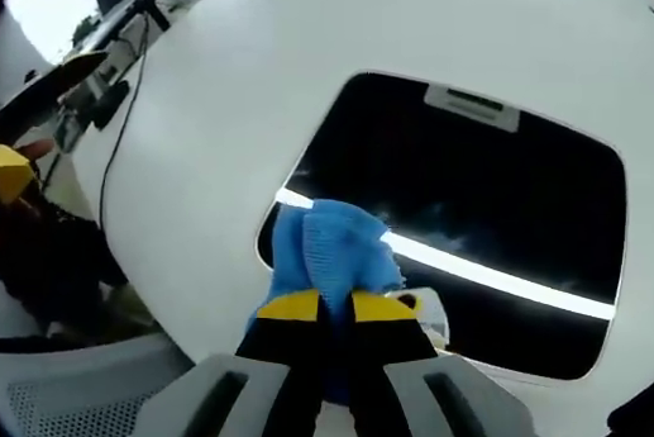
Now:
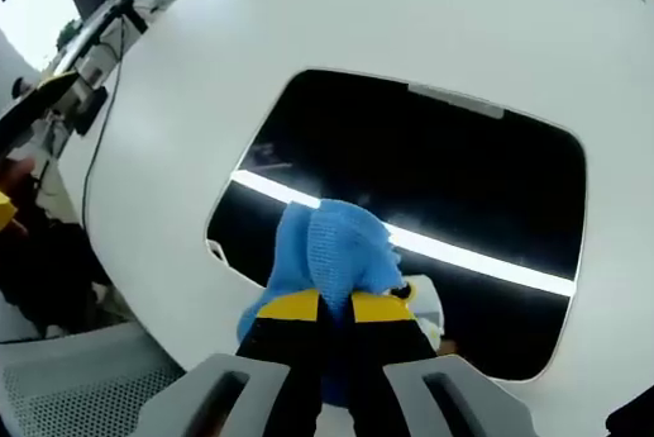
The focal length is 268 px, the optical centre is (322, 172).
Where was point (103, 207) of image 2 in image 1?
[121, 204]
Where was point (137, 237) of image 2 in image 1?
[161, 238]
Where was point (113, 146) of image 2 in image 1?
[134, 141]
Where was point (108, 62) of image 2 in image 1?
[124, 60]
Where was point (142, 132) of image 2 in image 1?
[168, 128]
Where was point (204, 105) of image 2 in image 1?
[240, 103]
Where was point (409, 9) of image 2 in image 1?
[448, 20]
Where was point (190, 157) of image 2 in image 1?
[225, 156]
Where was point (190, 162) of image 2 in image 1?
[226, 161]
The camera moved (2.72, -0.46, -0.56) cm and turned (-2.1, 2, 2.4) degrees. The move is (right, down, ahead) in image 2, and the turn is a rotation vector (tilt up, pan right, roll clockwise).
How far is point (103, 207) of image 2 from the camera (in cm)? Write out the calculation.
Same point in image 1: (121, 204)
Lens distortion: too large to triangulate
Depth by eye ≈ 23.1 cm
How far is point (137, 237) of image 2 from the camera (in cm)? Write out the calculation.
Same point in image 1: (161, 238)
Lens distortion: too large to triangulate
Depth by eye ≈ 19.4 cm
